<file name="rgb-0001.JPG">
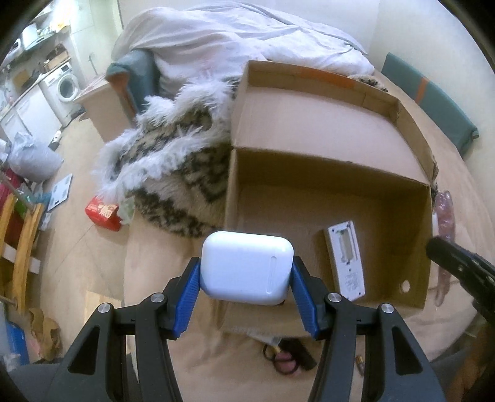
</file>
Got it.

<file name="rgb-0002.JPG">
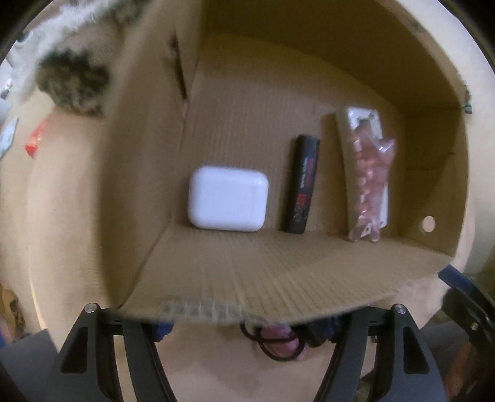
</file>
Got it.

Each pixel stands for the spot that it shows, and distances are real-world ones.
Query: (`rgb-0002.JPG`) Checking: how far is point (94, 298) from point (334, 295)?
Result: 15.9 cm
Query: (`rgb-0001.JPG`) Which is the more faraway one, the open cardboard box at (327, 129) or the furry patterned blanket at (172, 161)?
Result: I'd go with the furry patterned blanket.
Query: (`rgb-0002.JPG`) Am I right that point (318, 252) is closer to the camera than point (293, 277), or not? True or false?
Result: False.
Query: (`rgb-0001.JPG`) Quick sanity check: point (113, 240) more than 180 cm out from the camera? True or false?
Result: False.
